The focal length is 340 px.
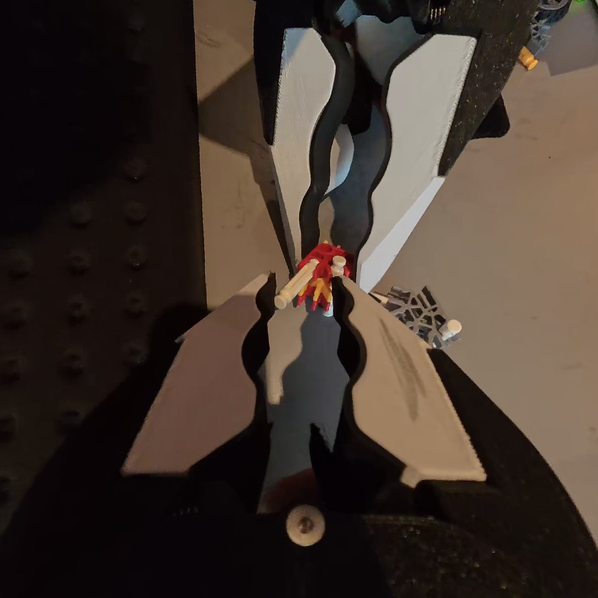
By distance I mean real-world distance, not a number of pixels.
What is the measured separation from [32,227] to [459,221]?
0.214m

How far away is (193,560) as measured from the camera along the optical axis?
47mm

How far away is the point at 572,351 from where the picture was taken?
176 millimetres

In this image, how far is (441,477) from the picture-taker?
60 millimetres

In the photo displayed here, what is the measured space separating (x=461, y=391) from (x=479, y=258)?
0.441 feet

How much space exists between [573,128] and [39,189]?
0.308 metres

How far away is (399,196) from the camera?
129 millimetres

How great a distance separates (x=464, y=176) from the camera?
20.2 cm

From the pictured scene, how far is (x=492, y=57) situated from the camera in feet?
0.344

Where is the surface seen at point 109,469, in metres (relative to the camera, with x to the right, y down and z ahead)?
(-0.035, 0.032, 0.063)

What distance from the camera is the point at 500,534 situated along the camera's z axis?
0.052 m

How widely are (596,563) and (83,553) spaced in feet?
0.257

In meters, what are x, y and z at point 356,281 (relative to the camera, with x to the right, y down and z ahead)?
(0.026, -0.007, 0.151)

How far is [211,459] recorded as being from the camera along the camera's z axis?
0.064 metres

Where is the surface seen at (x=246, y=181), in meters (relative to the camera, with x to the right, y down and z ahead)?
(-0.028, -0.064, 0.189)

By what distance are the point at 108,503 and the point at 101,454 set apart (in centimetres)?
1.1

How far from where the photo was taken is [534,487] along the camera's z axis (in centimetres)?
5.8
